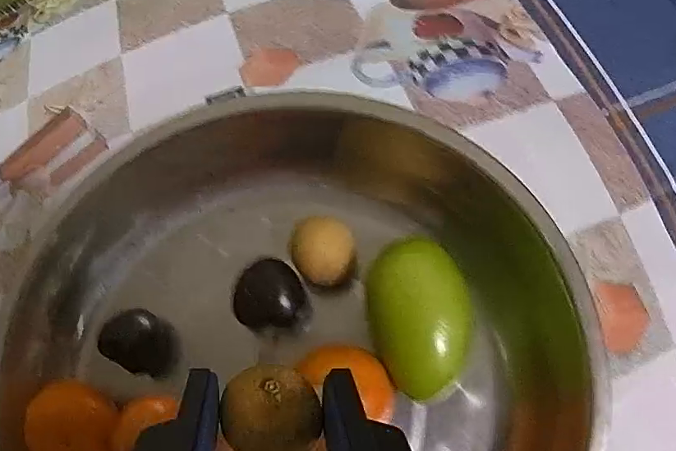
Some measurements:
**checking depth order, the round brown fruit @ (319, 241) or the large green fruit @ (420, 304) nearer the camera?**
The large green fruit.

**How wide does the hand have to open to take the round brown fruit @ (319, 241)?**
0.9 in.

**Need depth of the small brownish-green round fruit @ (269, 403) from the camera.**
4.4 in.

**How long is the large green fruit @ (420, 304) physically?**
2.0 in.

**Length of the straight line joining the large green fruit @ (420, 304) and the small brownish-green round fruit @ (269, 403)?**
2.6 in.

